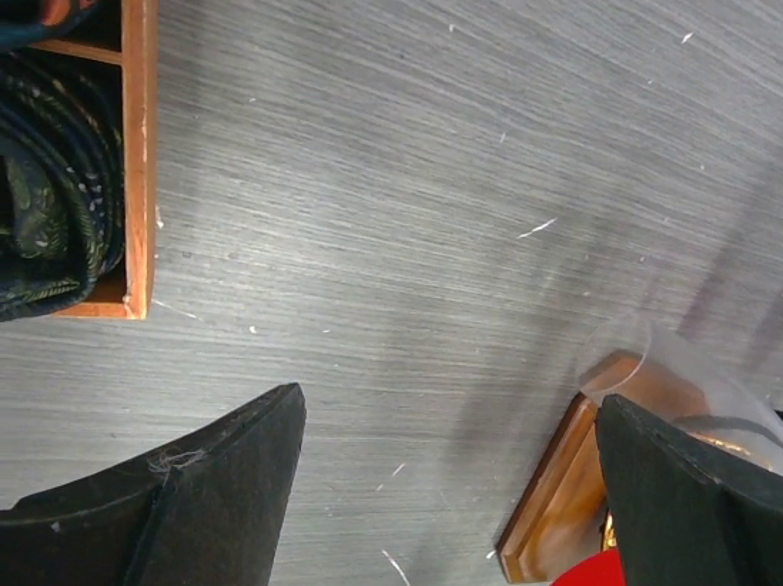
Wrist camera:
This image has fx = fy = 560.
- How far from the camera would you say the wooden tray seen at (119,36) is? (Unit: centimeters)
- 16.7 centimeters
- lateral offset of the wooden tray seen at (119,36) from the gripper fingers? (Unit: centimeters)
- left: 10.0 centimeters
